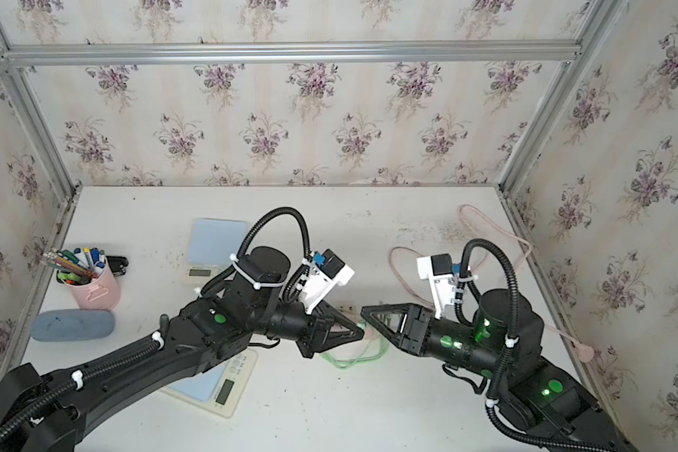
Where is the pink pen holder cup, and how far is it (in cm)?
(102, 292), 92.4 cm
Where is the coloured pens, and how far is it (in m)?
(78, 265), 0.940 m
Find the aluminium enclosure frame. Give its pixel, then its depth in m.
(575, 54), 0.960 m
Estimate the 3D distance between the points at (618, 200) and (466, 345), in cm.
56.0
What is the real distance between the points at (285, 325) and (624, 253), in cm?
70.4
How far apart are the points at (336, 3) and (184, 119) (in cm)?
43.0
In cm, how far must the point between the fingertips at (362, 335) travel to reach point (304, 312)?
11.0
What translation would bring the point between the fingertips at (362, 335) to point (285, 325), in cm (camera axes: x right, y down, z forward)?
-11.9, -2.7, -5.7
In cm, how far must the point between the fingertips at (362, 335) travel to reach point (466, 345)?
15.7
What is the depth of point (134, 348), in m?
0.512
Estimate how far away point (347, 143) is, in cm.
117.0
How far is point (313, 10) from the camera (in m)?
0.936
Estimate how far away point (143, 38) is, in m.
0.959
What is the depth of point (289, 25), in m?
0.954
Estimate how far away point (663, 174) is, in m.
0.806
